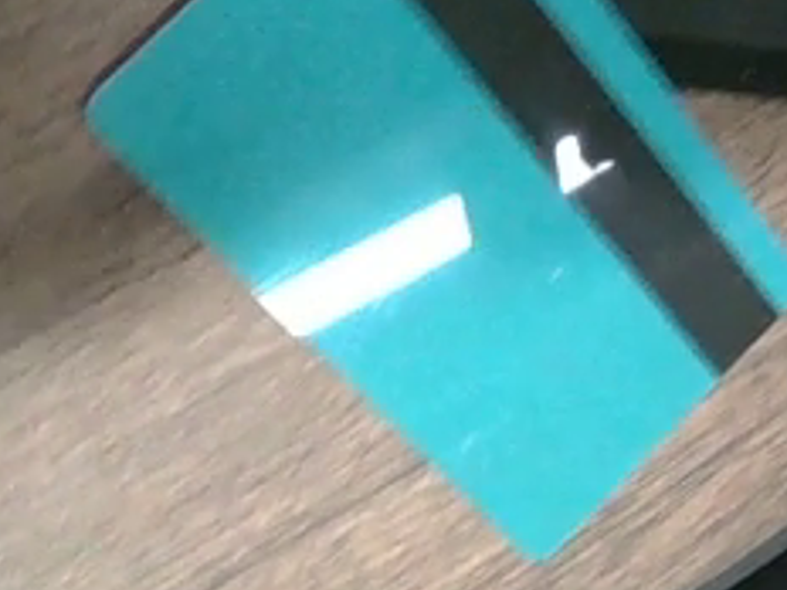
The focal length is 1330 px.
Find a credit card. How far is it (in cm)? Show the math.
Position in the image: (401, 110)
Endpoints: (305, 336), (626, 29)
Apparent size = √((626 − 305)² + (336 − 29)²) = 444 px
Physical size ≈ 5.4 cm
Distance from the camera = focal length × physical size / apparent size = 1330 × 5.4 / 444 = 16.2 cm
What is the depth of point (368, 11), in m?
0.152
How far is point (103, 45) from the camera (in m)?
0.142
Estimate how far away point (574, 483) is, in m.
0.177
